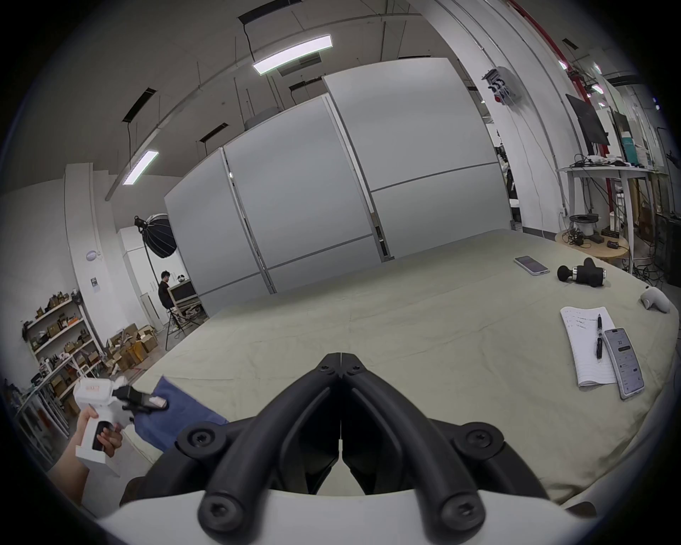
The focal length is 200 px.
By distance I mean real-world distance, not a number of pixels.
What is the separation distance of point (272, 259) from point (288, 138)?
1.015 meters

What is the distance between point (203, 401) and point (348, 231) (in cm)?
138.0

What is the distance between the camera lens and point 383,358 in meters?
0.420

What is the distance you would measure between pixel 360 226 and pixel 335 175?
433mm

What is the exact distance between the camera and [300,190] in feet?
4.815

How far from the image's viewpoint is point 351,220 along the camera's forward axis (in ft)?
4.893

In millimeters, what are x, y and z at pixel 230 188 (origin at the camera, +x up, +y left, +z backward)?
(737, 966, -1503)

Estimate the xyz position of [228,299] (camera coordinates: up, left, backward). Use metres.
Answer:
(-0.271, 1.123, -1.830)

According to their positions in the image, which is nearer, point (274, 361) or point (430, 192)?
point (274, 361)

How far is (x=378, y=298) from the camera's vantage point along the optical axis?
0.713m

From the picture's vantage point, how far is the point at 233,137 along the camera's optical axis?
20.039ft

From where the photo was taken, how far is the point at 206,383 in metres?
0.504

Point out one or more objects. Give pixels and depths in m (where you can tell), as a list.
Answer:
- phone [624, 361]
- black massage gun [582, 273]
- pen [599, 347]
- person [164, 290]: 3.409 m
- shirt [179, 414]

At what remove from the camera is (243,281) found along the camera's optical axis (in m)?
1.743

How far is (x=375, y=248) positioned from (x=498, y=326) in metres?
1.228

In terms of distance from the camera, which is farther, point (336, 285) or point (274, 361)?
point (336, 285)

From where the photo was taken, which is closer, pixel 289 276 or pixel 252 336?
pixel 252 336

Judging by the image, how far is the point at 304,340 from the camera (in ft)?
1.991
